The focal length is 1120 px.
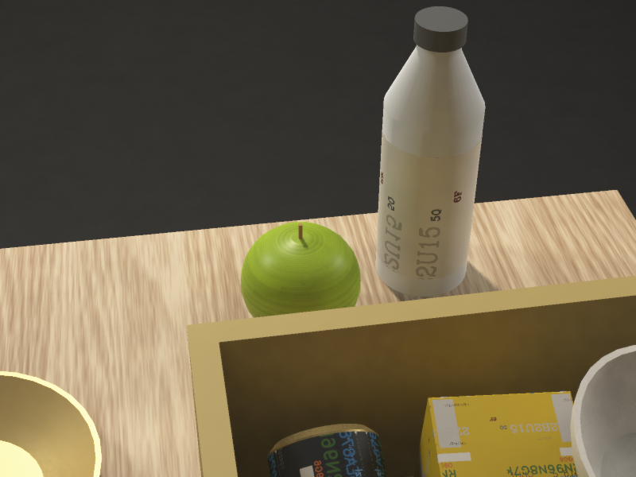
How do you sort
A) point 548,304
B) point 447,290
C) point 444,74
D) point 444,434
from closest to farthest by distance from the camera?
point 444,434
point 548,304
point 444,74
point 447,290

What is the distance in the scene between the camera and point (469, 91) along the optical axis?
64.6cm

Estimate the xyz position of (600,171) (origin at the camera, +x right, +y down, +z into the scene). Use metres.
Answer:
(0.477, -0.113, 1.888)

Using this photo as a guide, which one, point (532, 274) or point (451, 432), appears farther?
point (532, 274)

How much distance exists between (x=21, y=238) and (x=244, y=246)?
1.060m

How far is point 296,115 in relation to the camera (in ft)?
6.612

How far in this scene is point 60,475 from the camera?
599 millimetres

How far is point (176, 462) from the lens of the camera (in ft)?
2.027

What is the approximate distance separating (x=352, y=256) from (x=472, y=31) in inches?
65.68

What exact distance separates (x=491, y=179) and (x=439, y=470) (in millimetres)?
1422

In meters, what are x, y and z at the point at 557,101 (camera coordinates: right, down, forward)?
(0.441, -0.252, 2.057)

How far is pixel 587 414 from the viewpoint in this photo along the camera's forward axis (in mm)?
488

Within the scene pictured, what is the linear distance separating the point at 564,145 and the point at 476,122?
4.403 ft

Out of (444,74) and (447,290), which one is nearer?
(444,74)

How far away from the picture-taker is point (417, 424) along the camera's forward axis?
1.908 feet

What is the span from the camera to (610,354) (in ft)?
1.613

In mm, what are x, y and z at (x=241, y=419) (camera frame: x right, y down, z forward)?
(-38, 90, 557)

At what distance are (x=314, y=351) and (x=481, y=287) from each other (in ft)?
0.740

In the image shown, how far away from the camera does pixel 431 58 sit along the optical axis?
63.4 centimetres

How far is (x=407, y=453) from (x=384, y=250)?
0.537ft

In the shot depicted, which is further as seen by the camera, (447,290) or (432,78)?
(447,290)

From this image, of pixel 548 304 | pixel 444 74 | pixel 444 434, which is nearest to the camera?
pixel 444 434

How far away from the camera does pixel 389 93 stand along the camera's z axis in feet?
2.176
